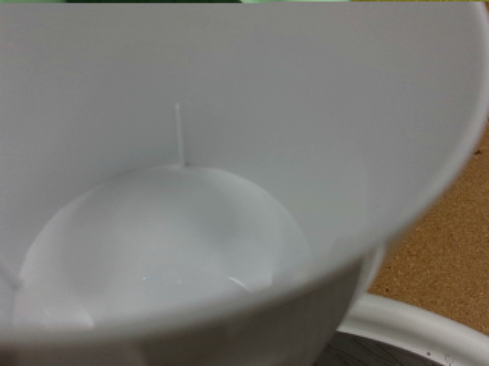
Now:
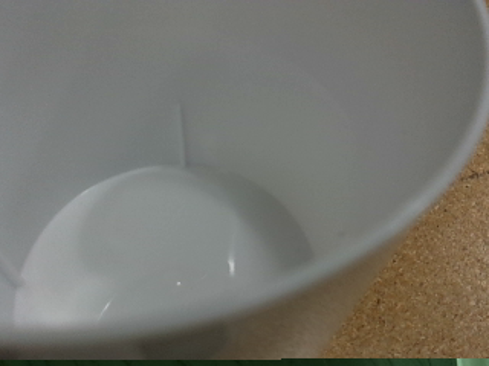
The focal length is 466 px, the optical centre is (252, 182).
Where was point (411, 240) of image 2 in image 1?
[459, 259]
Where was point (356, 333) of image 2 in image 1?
[421, 288]
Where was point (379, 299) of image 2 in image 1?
[436, 279]
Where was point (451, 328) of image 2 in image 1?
[468, 298]
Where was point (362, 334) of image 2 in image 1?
[424, 289]
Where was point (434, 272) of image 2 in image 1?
[467, 275]
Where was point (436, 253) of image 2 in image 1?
[470, 268]
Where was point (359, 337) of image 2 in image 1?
[422, 290]
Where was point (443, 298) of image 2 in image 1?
[468, 286]
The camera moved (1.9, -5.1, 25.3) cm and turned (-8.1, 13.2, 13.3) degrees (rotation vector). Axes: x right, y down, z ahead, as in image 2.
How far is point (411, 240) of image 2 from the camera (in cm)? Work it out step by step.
Same point in image 1: (459, 259)
Lens distortion: small
With the camera's turn undone = (459, 259) rotated by (8.1, -13.2, -13.3) degrees = (344, 156)
Shift in y = 156 - 240 = -84 px
Pixels from centre = 156 - 182 = -26 px
Depth = (focal length * move down - pixels from centre * move ahead) / shift = (466 * (-5.1) - (-26) * 25.3) / (-84) = (-2376.6 - (-657.8)) / (-84) = -1718.8 / (-84) = 20.5 cm
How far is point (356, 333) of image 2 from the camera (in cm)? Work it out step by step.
Same point in image 1: (421, 288)
Lens distortion: small
With the camera's turn undone = (421, 288) rotated by (8.1, -13.2, -13.3) degrees = (317, 190)
Shift in y = 190 - 333 = -143 px
Pixels from centre = 190 - 182 = 8 px
Depth = (focal length * move down - pixels from centre * move ahead) / shift = (466 * (-5.1) - 8 * 25.3) / (-143) = (-2376.6 - 202.4) / (-143) = -2579 / (-143) = 18.0 cm
